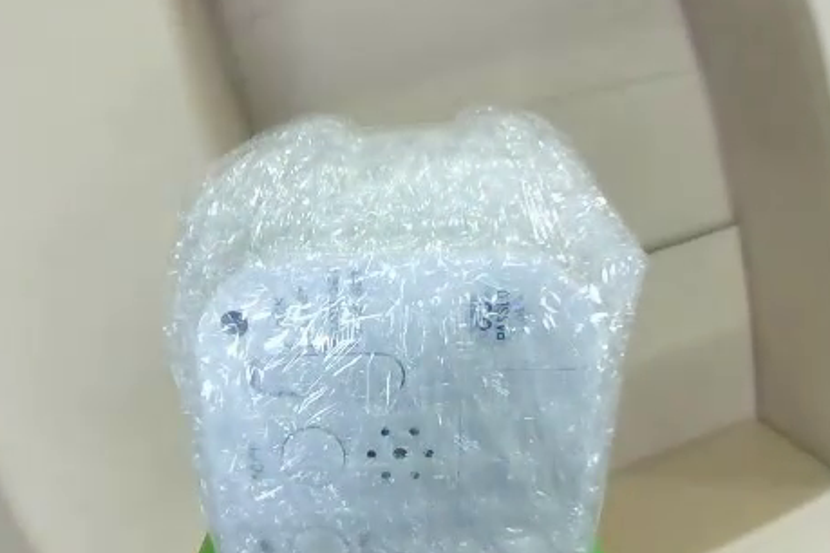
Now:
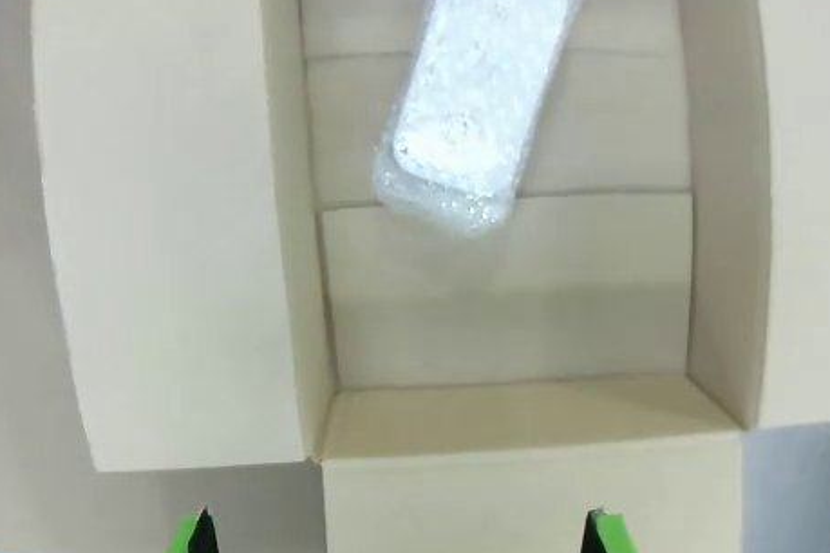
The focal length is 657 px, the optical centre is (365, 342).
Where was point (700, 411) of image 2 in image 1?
[790, 466]
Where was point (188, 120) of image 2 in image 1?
[155, 336]
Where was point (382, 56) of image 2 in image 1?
hidden
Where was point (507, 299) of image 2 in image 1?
hidden
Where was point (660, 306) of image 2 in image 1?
[722, 356]
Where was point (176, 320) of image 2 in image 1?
out of view
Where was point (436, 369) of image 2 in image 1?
hidden
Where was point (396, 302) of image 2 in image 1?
hidden
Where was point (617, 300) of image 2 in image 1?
[677, 365]
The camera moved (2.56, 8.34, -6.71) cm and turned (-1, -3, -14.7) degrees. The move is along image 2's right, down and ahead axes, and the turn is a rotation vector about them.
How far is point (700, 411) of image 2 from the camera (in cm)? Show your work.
Same point in image 1: (790, 466)
Lens distortion: too large to triangulate
Estimated depth ≈ 36.7 cm
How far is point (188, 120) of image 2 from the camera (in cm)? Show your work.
Same point in image 1: (155, 336)
Lens distortion: too large to triangulate
Estimated depth ≈ 29.7 cm
